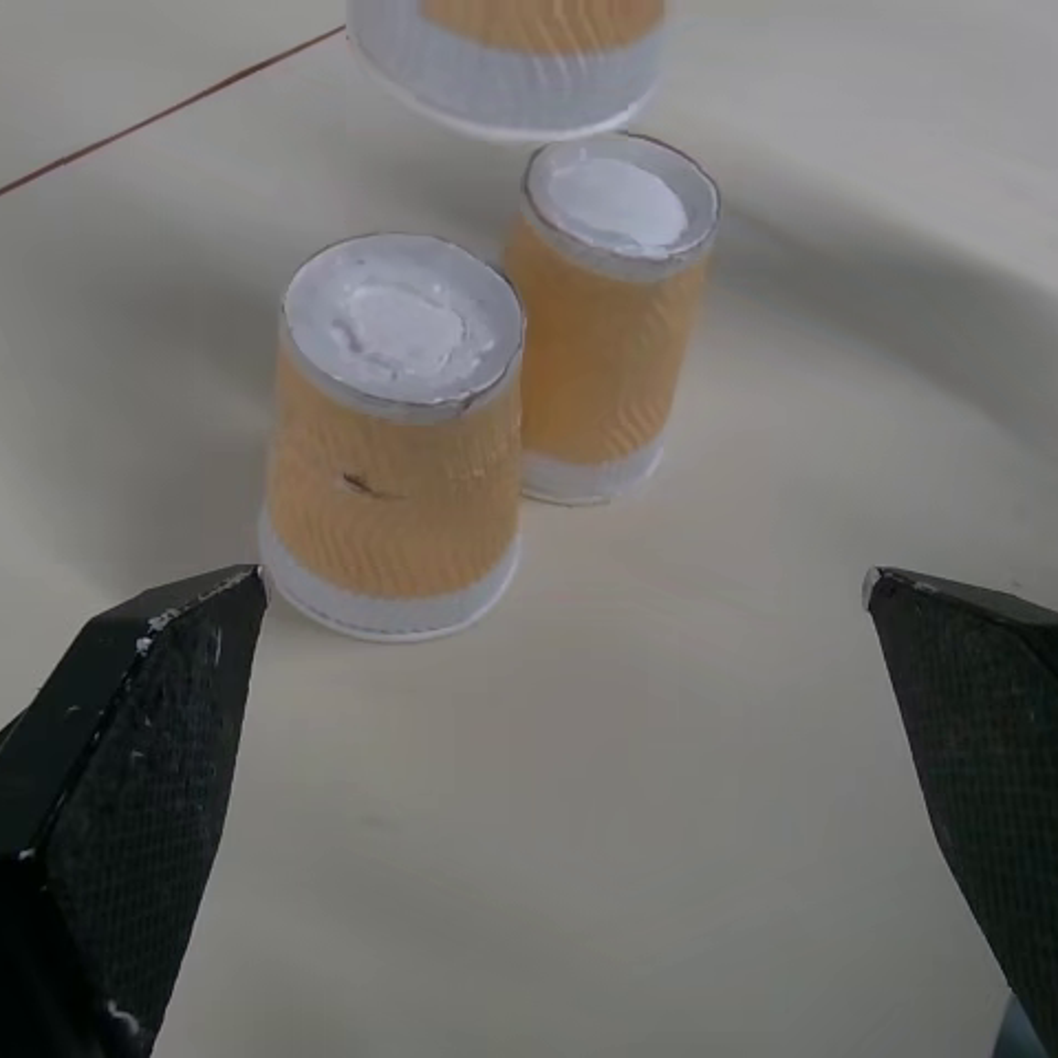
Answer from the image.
How long does the tan-yellow tapered paper cup near (391, 545) measure from end to end in cm? Use a full sentence.
Answer: The longest side of the tan-yellow tapered paper cup near (391, 545) is approximately 10.6 centimetres.
Grasp planning: width of the tan-yellow tapered paper cup near (391, 545) in cm? Use a full sentence.
Answer: The width of the tan-yellow tapered paper cup near (391, 545) is 5.7 centimetres.
Give the depth of the tan-yellow tapered paper cup near (391, 545) relative to the camera. Report lengths in cm. Use a full sentence.
Answer: Measured from the camera, the tan-yellow tapered paper cup near (391, 545) is 21.0 centimetres away.
